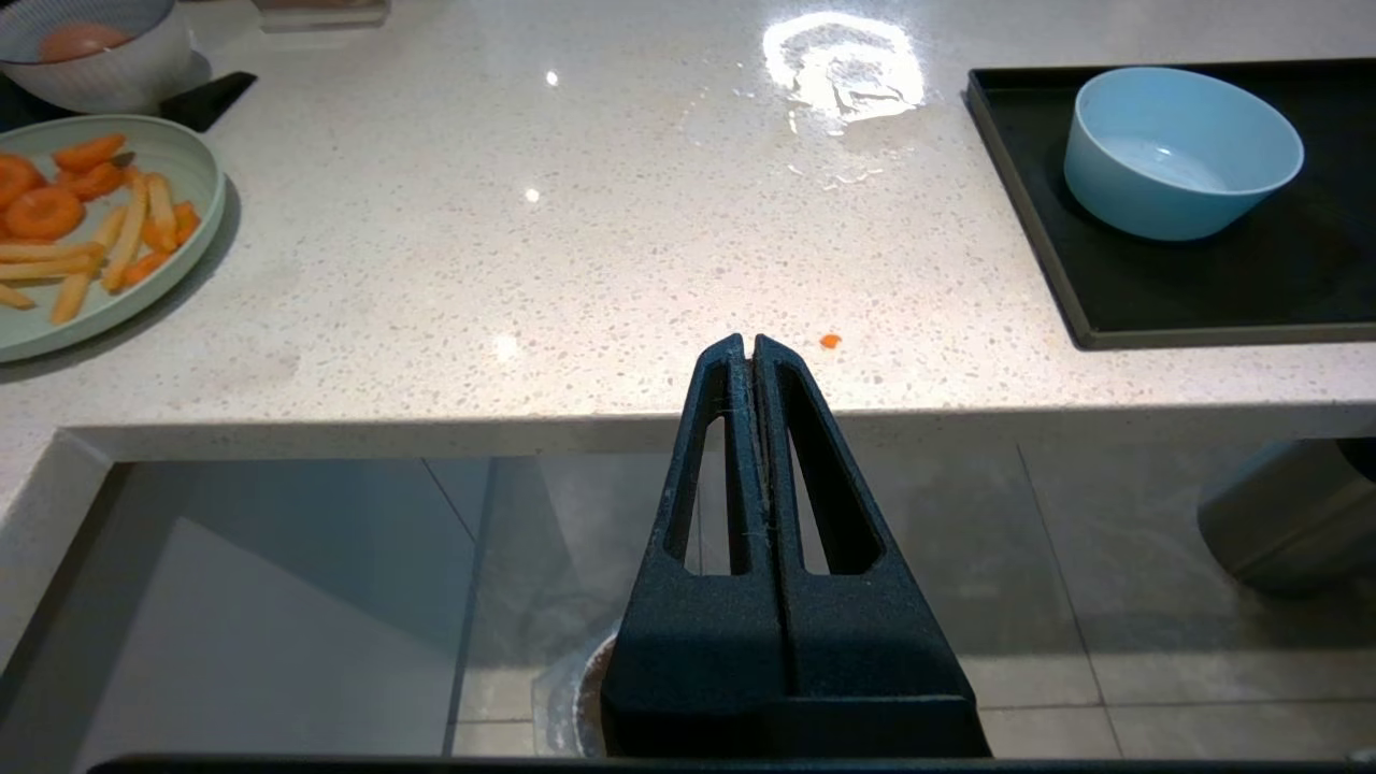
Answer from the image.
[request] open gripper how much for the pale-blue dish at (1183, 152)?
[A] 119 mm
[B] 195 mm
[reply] A
